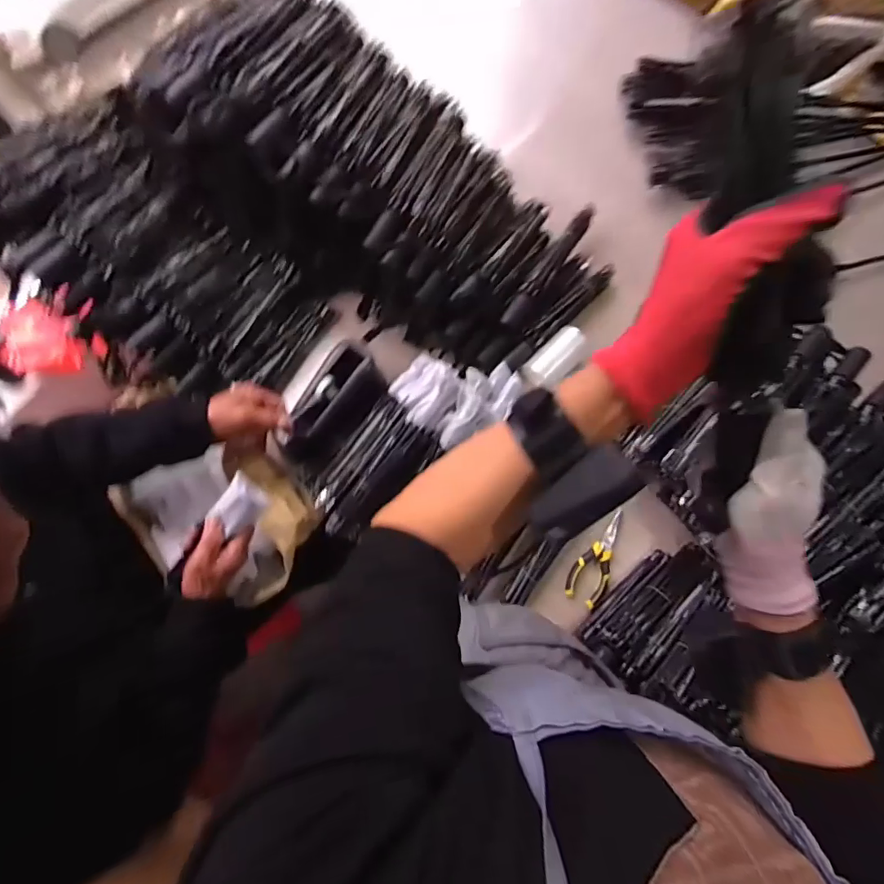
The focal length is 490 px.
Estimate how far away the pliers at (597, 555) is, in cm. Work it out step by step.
Edge pixels: (623, 511), (568, 599)
Actual span parallel to the image plane ~ 16.2 cm
Span in the image = sqrt((623 - 568)**2 + (599 - 511)**2) = 104 px
Depth = focal length * actual span / span in the image = 490 * 16.2 / 104 = 76.3 cm
